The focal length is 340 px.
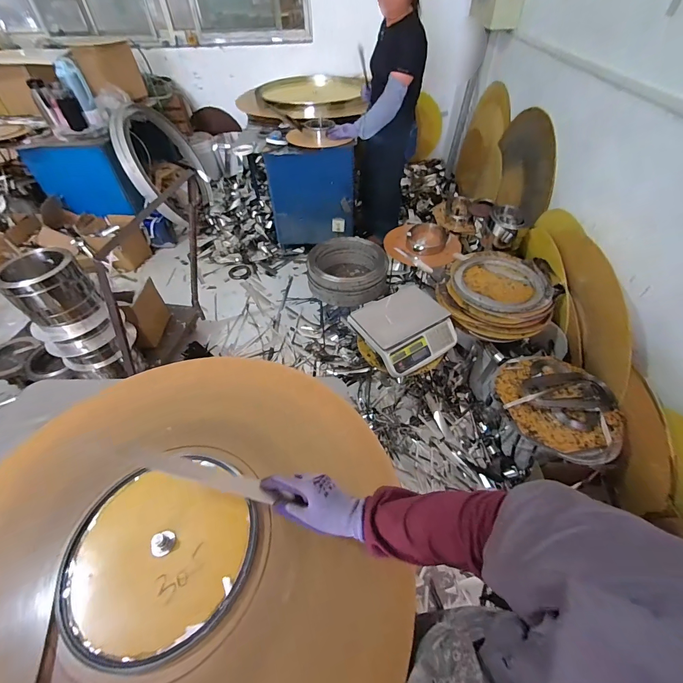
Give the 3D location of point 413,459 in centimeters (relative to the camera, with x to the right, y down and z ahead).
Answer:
(31.5, 51.7, 147.0)

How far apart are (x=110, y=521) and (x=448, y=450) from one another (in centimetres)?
127.1

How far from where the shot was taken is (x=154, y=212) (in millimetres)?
2478

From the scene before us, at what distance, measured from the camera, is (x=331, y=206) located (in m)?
2.34

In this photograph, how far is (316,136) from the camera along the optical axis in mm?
1977

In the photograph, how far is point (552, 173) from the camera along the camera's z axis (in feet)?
5.79

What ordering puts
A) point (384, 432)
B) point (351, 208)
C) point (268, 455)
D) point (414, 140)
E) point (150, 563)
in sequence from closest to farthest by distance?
point (150, 563)
point (268, 455)
point (384, 432)
point (414, 140)
point (351, 208)

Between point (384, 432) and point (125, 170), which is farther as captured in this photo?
point (125, 170)

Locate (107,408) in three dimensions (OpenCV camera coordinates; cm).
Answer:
(-50.3, 14.4, 72.1)

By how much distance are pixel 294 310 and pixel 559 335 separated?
141.3 centimetres

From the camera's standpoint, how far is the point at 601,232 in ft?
4.58

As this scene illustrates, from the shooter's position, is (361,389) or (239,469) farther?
(361,389)

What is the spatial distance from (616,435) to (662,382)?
0.27 meters

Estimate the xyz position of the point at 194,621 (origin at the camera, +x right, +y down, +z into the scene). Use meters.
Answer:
(-0.220, 0.420, 0.503)

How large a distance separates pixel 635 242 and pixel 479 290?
1.769 feet

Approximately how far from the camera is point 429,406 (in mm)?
1625

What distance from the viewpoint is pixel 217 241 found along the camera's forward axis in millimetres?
2647

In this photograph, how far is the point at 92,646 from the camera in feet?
1.58

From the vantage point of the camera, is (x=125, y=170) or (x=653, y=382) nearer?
(x=653, y=382)

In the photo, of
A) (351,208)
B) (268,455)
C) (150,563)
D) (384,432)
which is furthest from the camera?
(351,208)

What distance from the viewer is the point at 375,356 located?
131.2 cm

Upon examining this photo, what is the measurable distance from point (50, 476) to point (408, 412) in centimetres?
132.7

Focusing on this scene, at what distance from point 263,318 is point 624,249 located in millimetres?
1761
